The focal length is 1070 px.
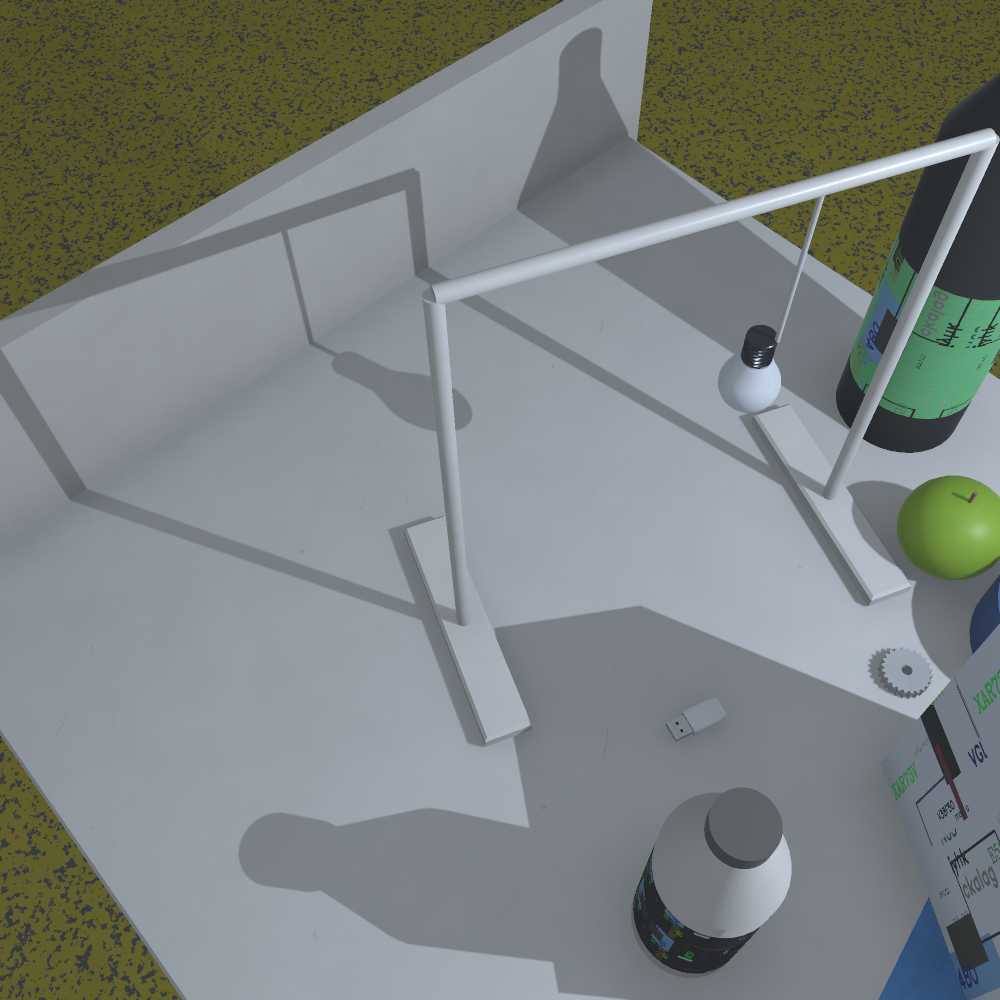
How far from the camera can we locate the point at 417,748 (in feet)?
2.115

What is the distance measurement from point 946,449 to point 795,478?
0.119m

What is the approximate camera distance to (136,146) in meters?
2.173

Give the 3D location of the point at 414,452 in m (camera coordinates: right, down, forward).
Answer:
(-0.061, -0.034, 0.764)

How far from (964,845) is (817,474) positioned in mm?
274

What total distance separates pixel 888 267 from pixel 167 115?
6.330ft

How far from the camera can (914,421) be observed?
0.728m

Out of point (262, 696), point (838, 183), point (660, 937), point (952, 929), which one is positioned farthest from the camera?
point (262, 696)

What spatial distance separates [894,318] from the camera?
67.6cm

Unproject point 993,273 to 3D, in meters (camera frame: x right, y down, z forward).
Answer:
(0.282, -0.130, 0.610)

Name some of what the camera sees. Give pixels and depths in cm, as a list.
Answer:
- plug (697, 719): 64.4 cm
- bulb (751, 373): 56.1 cm

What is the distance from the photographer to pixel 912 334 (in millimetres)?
670

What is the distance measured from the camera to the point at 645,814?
24.46 inches

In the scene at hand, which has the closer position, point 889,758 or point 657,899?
point 657,899

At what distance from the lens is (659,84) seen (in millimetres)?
2258

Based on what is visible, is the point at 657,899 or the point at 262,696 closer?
the point at 657,899

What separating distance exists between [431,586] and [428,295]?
0.968 feet

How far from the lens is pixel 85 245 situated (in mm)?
2020
